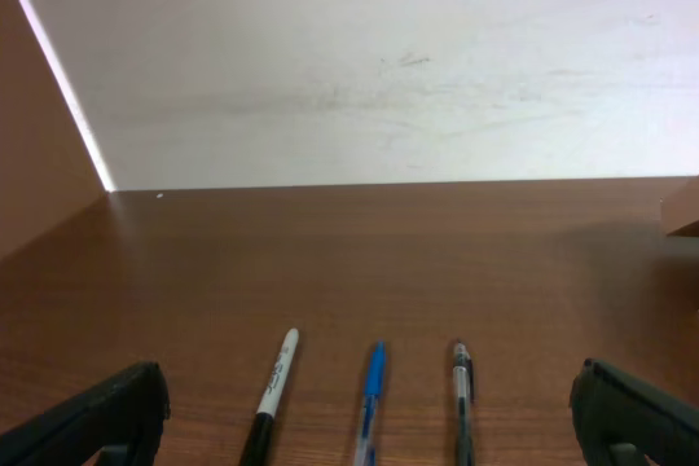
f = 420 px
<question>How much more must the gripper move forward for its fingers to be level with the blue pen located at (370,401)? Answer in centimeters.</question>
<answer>I'd say 13.8 cm.</answer>
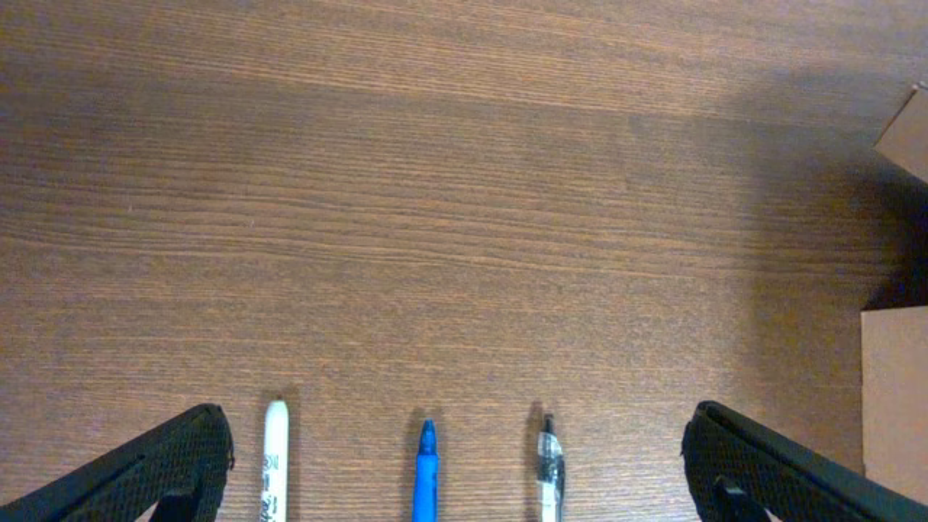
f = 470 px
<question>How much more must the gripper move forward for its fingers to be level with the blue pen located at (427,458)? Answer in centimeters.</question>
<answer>I'd say 9.4 cm.</answer>
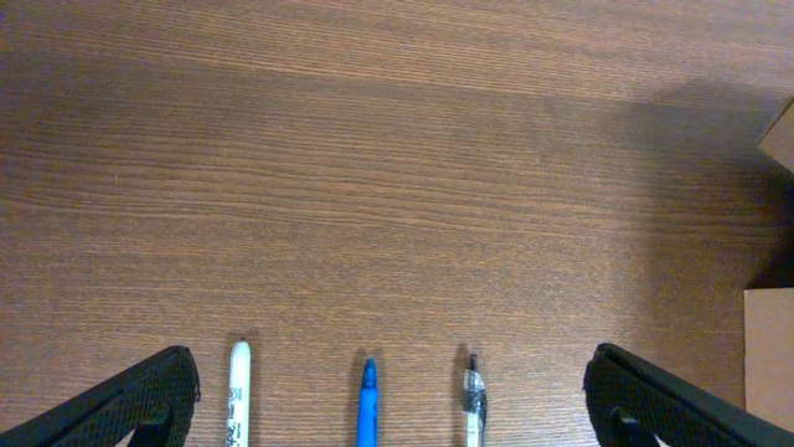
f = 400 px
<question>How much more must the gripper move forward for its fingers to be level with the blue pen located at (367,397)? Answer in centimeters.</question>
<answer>I'd say 9.3 cm.</answer>
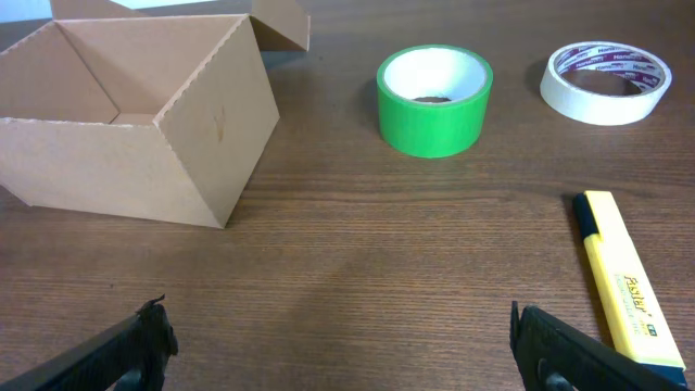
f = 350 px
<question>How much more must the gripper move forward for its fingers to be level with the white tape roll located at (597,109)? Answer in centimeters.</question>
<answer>I'd say 21.5 cm.</answer>
